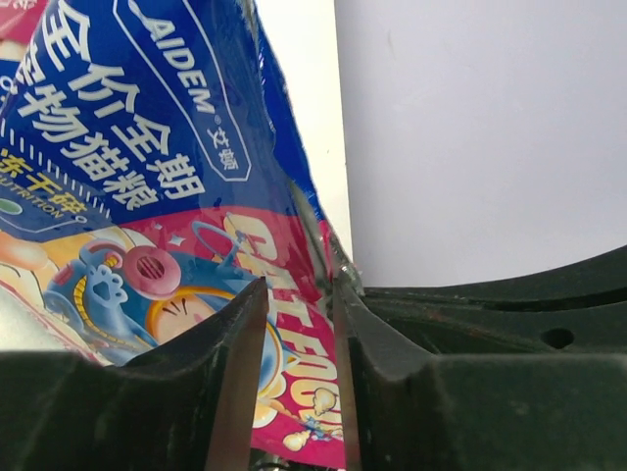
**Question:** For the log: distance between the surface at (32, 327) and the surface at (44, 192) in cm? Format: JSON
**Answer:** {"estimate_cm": 21.7}

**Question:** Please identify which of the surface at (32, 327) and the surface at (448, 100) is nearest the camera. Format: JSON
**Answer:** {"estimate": "surface at (32, 327)"}

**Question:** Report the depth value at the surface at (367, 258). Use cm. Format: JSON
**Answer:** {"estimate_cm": 76.6}

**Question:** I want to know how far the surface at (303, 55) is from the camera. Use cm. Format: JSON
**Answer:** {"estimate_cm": 53.9}

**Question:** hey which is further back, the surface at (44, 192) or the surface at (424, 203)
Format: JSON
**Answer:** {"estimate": "surface at (424, 203)"}

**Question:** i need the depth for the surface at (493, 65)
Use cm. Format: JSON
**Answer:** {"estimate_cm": 51.8}

